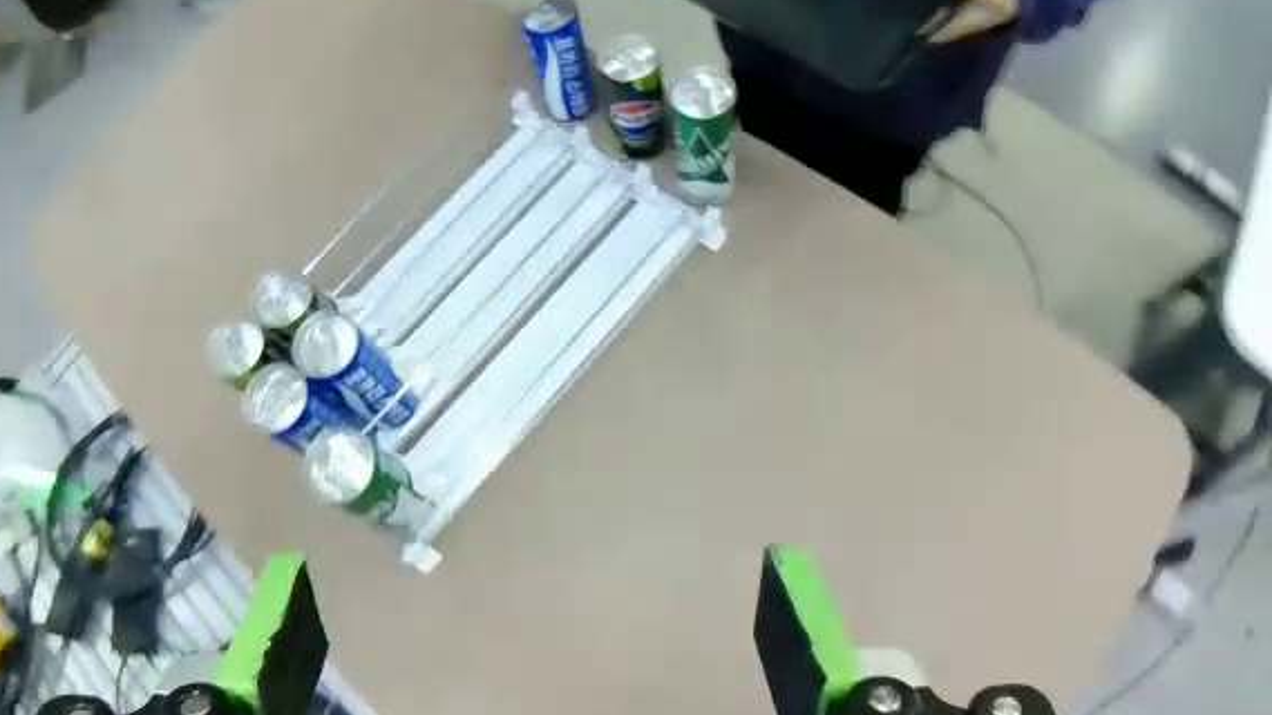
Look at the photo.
90 millimetres of clearance, enough for the green can at pixel <703, 97>?
A: No B: Yes
=> B
Tell me how far into the scene the green can at pixel <703, 97> sits, measured from the camera.
A: 385 millimetres B: 604 millimetres
=> B
